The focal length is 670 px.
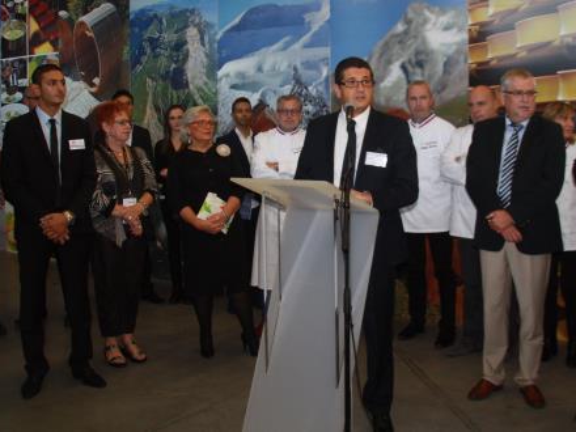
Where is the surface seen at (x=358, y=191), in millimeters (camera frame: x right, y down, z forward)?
(288, -100, 2740)

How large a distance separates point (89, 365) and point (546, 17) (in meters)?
3.91

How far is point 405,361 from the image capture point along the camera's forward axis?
14.2 feet

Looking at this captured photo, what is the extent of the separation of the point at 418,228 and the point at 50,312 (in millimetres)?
3473

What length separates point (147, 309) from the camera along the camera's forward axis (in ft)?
20.4

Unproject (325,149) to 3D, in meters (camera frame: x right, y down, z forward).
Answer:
(0.17, -0.30, 3.04)

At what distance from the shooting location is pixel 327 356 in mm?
2492

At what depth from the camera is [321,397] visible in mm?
2501

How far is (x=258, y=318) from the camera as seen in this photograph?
5682 mm

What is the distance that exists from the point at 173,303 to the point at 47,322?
117cm

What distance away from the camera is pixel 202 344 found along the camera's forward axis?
463cm

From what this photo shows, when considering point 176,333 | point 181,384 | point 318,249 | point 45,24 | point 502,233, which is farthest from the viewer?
point 45,24

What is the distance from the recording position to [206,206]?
4407mm

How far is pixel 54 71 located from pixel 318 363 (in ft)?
7.62

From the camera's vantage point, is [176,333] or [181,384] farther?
[176,333]

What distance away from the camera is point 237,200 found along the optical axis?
14.8ft

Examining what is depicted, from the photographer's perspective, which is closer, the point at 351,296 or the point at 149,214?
the point at 351,296

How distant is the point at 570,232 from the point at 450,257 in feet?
2.86

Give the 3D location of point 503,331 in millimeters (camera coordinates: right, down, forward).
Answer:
(1143, 616, 3501)

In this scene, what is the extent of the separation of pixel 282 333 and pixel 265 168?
2.48m

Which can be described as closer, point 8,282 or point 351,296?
point 351,296

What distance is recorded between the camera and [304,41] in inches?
253

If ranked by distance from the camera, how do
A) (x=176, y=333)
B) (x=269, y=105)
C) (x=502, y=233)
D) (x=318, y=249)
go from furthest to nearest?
1. (x=269, y=105)
2. (x=176, y=333)
3. (x=502, y=233)
4. (x=318, y=249)
